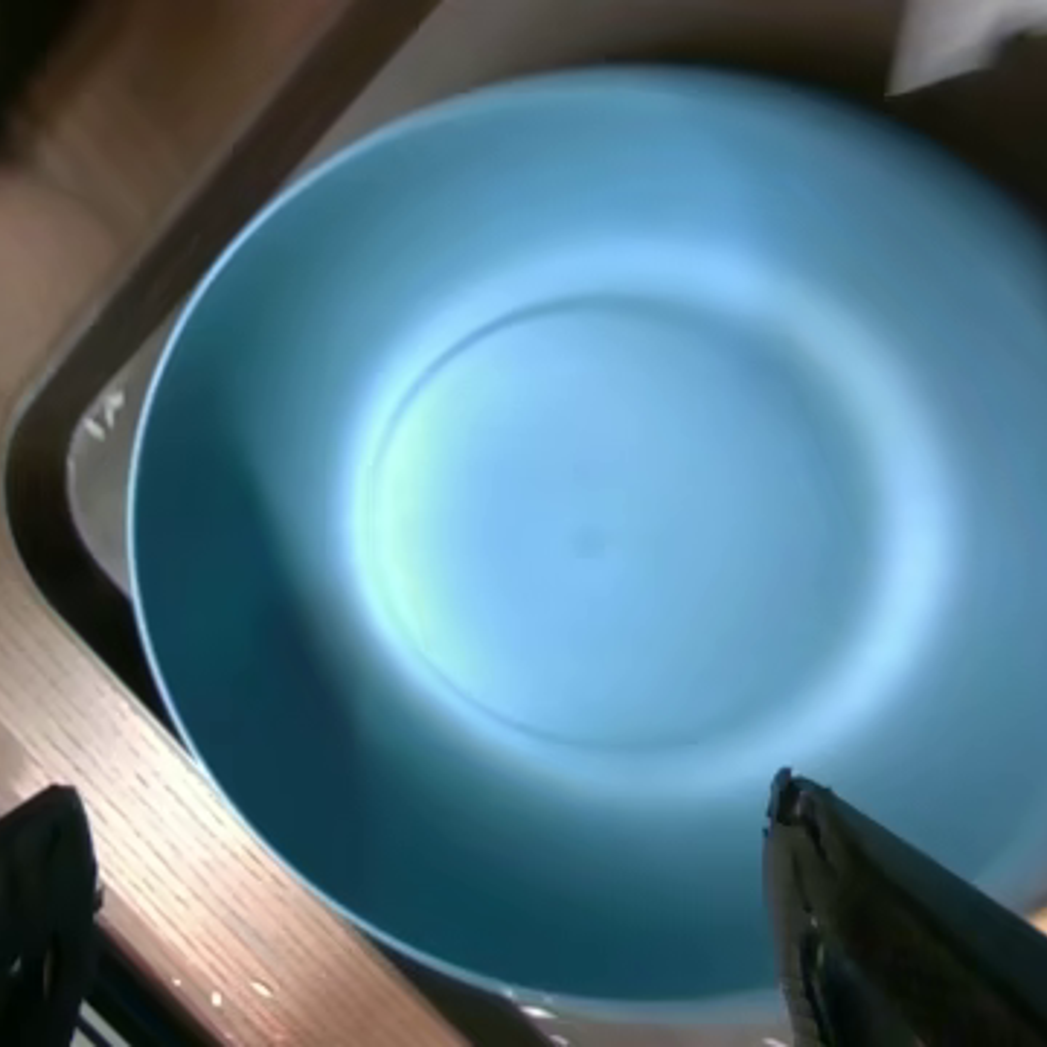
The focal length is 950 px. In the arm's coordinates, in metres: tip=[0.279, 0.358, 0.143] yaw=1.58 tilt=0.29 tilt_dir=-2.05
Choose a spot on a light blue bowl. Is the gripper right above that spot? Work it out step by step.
Light blue bowl: at (661, 492)
Going straight down, the gripper lands at: (566, 489)
Offset right in the image ≈ 0.023 m
Offset up in the image ≈ 0.001 m
Image right, in the arm's axes = (cos(yaw), sin(yaw)) = (cos(1.58), sin(1.58)) = (-0.009, 1.000)
Image up, in the arm's axes = (-sin(yaw), cos(yaw)) = (-1.000, -0.009)
Move = offset right × image right + offset up × image up = 0.023 × (-0.009, 1.000) + 0.001 × (-1.000, -0.009) = (-0.001, 0.023) m
New position = tip + move = (0.279, 0.358) + (-0.001, 0.023) = (0.278, 0.381) m
Length of the move = √((-0.001)² + 0.023²) = 0.023 m
Lined up (within 0.02 m)? 0.023 ≥ 0.02, so no
